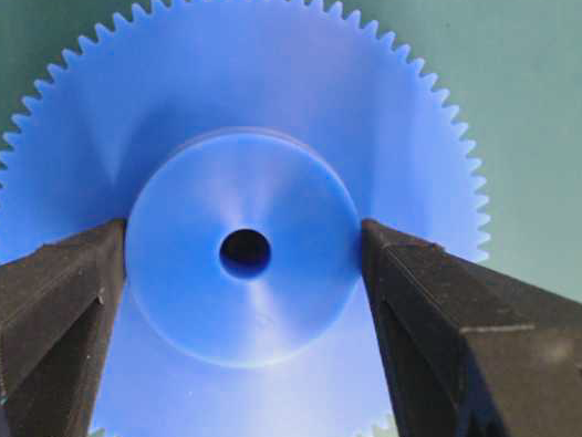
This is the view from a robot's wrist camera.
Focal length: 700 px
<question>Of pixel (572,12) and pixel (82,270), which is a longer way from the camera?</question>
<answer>Of pixel (572,12) and pixel (82,270), the more distant from the viewpoint is pixel (572,12).</answer>
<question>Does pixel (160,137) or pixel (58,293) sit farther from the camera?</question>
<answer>Between pixel (160,137) and pixel (58,293), the greater distance from the camera belongs to pixel (160,137).</answer>
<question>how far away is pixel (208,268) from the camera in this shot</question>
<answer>The distance from the camera to pixel (208,268) is 14.9 cm.</answer>
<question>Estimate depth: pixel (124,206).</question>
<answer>Looking through the camera, pixel (124,206) is about 15.8 cm away.</answer>
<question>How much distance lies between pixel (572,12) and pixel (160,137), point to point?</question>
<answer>As the crow flies, pixel (572,12) to pixel (160,137) is 10.3 cm.</answer>
